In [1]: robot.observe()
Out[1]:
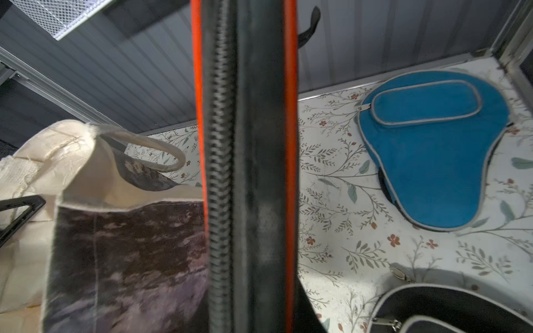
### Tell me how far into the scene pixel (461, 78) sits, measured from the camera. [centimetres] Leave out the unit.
31.4

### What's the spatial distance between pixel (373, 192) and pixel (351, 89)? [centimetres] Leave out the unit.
23.8

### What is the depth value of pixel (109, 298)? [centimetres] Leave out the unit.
13.8

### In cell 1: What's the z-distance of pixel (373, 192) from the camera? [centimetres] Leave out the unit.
33.0

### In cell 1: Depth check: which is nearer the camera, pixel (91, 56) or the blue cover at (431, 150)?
blue cover at (431, 150)

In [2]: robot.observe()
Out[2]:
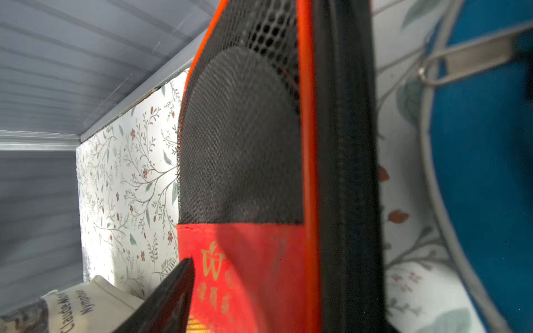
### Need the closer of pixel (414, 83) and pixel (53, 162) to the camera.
pixel (414, 83)

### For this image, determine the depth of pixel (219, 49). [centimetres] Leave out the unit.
10.8

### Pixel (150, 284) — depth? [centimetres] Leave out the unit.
29.3

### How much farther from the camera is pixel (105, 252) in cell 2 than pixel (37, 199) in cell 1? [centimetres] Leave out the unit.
17.8

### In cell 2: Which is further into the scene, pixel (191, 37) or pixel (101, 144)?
pixel (101, 144)

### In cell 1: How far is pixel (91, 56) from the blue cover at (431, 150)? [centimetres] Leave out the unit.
79.9

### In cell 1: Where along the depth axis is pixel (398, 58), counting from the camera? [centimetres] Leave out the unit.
40.0

